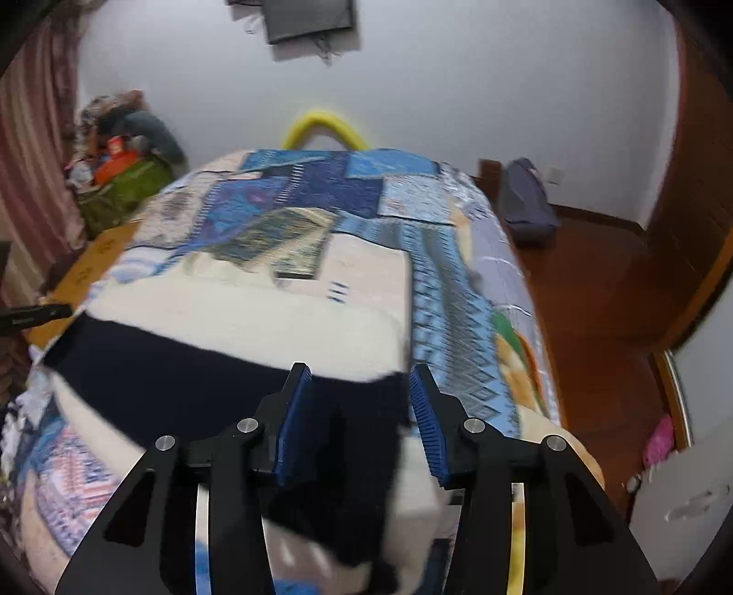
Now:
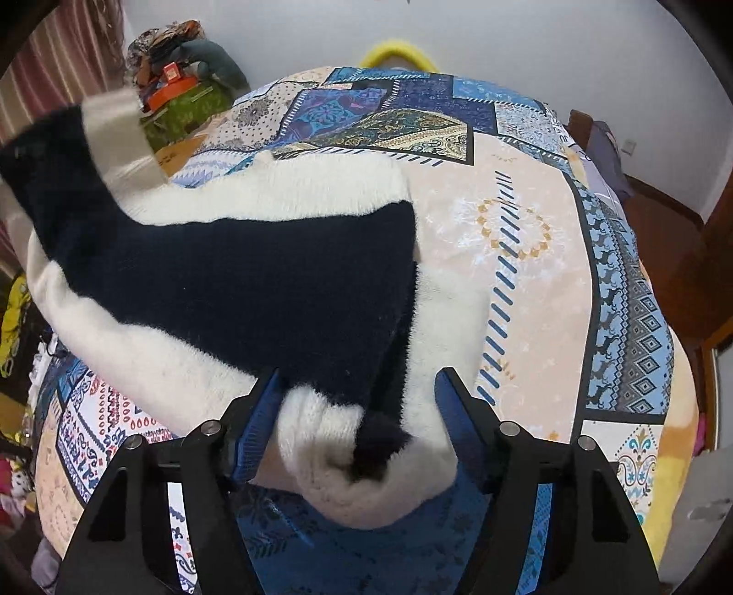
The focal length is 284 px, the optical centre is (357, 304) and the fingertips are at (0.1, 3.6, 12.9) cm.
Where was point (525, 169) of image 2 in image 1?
[366, 271]
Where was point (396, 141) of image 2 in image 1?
[257, 260]
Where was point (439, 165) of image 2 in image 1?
[284, 286]
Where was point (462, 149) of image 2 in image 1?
[313, 260]
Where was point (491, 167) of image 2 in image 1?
[332, 277]
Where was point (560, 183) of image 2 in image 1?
[398, 281]
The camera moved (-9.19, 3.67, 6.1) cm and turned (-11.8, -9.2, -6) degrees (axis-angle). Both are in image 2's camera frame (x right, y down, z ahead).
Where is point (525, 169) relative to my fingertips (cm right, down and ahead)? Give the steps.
In image 1: (366, 271)
Lens distortion: too large to triangulate
Depth ≈ 19.9 cm
Right of the camera ≈ 15.0 cm
Down from the camera ≈ -12.1 cm
Offset = (right, down, depth) - fingertips = (15.0, -12.1, 19.9) - (0.1, 3.6, 12.9) = (14.9, -15.7, 7.0) cm
Between the fingers? no
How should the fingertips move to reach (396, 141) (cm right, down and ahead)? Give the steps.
In image 1: (257, 260)
Lens distortion: too large to triangulate
Depth ≈ 23.8 cm
Right of the camera ≈ 3.7 cm
Down from the camera ≈ -15.7 cm
Offset = (right, down, depth) - fingertips = (3.7, -15.7, 23.8) - (0.1, 3.6, 12.9) = (3.6, -19.3, 10.9) cm
Between the fingers? no
